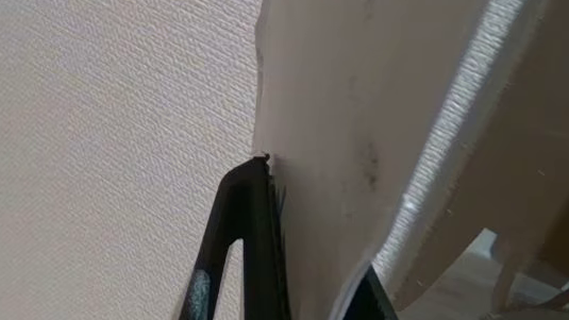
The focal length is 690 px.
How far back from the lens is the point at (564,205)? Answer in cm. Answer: approximately 12.2 centimetres
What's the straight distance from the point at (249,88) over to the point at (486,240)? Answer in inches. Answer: approximately 2.5 inches
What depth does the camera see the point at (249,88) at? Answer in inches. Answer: approximately 6.4 inches
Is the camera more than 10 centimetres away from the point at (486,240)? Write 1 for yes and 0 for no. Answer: 1
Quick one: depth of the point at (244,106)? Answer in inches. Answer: approximately 6.5 inches
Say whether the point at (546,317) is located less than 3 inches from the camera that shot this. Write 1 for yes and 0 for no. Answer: 0
